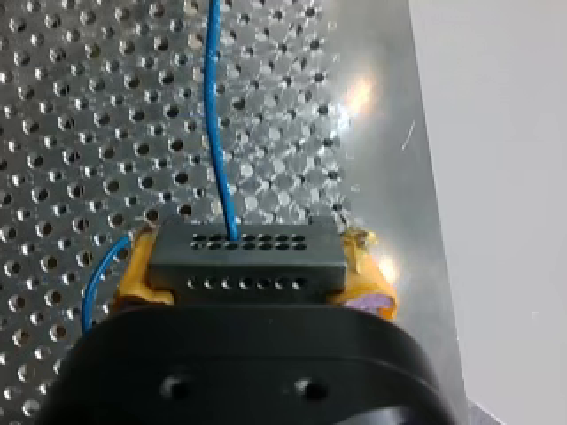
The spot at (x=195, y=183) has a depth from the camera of 31.0 cm.
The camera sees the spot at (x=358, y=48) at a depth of 33.0 cm.
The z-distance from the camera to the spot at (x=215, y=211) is 31.1 cm.
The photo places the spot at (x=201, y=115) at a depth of 31.3 cm.
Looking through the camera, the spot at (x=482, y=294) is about 34.5 cm away.
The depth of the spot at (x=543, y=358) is 35.1 cm.
